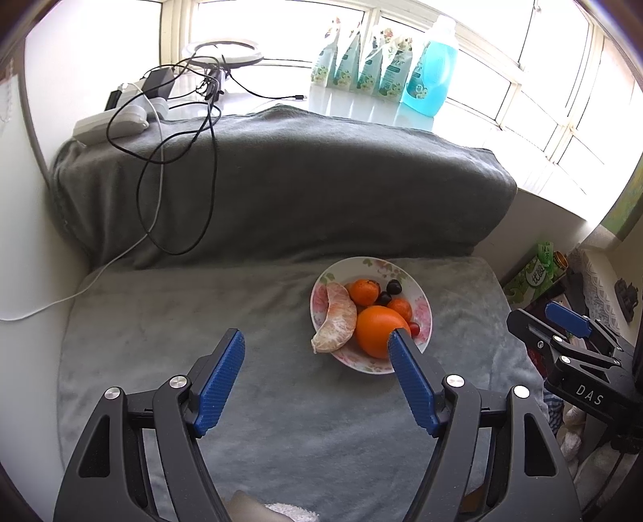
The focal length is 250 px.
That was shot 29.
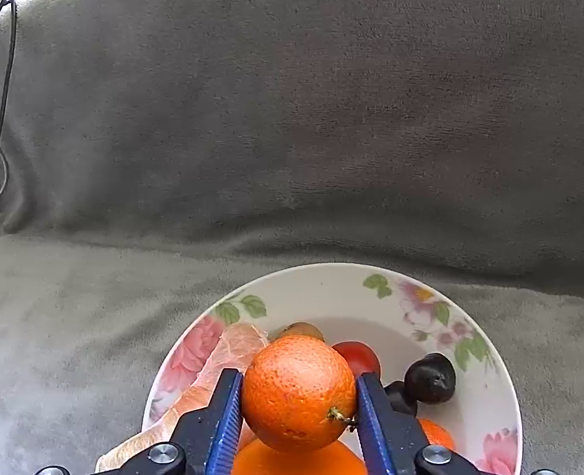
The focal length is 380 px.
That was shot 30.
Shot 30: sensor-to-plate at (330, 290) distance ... 7.7in
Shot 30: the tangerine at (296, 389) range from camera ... 3.9in
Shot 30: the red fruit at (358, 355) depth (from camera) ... 6.7in
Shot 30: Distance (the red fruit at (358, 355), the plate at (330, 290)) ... 1.6in
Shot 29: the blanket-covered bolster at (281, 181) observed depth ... 11.7in
